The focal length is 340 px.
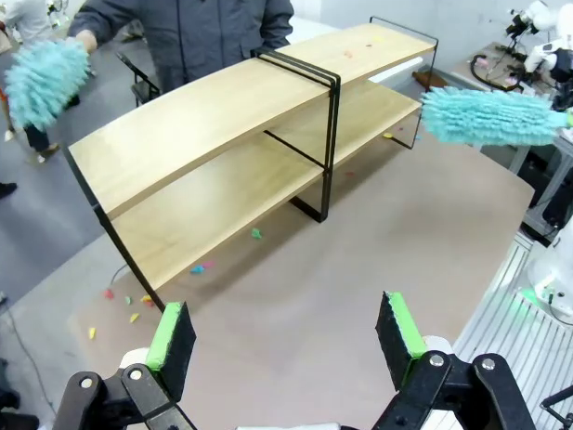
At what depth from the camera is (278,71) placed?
56.8 cm

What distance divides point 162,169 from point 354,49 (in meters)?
0.498

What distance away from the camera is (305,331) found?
61.0 cm

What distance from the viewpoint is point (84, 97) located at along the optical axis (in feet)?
9.467

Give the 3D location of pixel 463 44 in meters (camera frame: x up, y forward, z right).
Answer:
(1.759, 2.816, 1.817)

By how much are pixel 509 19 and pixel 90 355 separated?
368.9 cm

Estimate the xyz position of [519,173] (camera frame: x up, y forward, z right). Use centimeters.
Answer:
(30.2, 197.2, 164.3)

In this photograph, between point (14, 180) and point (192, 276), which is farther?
point (14, 180)

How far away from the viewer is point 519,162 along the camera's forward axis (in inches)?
64.27

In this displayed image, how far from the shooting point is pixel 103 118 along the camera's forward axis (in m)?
2.588

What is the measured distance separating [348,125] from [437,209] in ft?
1.027

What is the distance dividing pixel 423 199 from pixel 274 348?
1.755 ft

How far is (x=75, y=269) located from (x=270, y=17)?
1.575m

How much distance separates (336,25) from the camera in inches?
91.23

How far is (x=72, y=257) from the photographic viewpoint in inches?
64.29

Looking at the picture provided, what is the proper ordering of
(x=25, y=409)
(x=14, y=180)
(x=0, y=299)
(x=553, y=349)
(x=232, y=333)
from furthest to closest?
(x=14, y=180) > (x=0, y=299) > (x=25, y=409) > (x=553, y=349) > (x=232, y=333)

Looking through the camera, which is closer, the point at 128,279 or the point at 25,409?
the point at 128,279

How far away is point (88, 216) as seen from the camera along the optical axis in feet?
6.050

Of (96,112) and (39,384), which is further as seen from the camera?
(96,112)

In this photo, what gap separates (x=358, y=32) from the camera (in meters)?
0.747

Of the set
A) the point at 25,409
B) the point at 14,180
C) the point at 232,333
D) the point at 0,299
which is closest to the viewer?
the point at 232,333

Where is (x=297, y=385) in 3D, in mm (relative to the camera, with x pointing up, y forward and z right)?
(-300, 541, 20)

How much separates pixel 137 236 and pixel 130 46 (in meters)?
4.224
